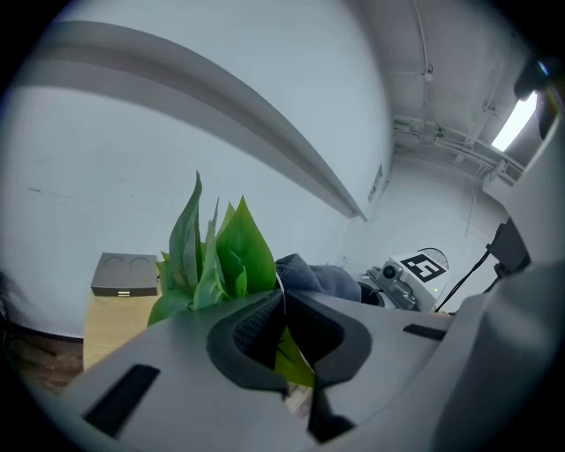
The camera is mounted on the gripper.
* **farther object (the green-leaved potted plant seen at 232,251 | the point at 167,196):** The point at 167,196.
* **nearest to cam (the point at 253,274|the point at 326,117):** The point at 253,274.
* **distance camera to the point at 289,109:** 39 cm.
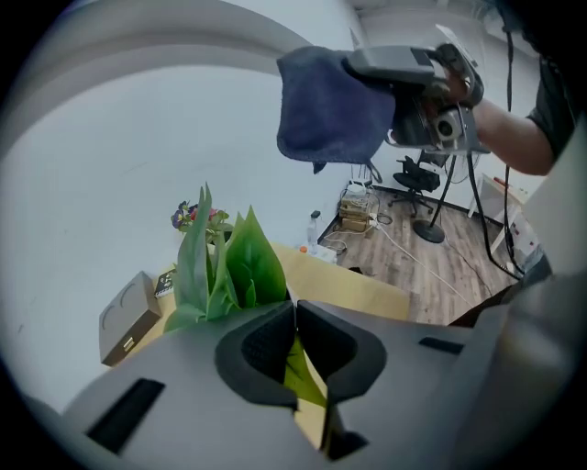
* **farther object (the point at 260,196 | the point at 343,201):** The point at 343,201.
* **nearest to cam (the point at 391,229|the point at 333,315):** The point at 333,315.
* **distance camera to the point at 384,221:** 155 cm.
